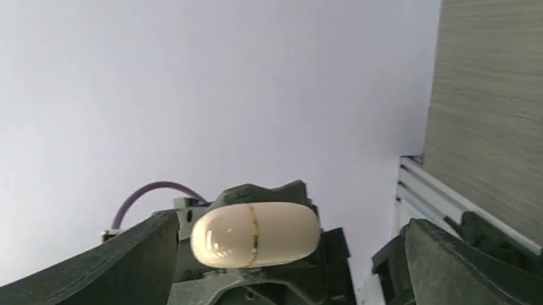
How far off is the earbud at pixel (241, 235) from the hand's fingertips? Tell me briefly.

The separation between the fingertips and the earbud at pixel (241, 235) measures 17 mm.

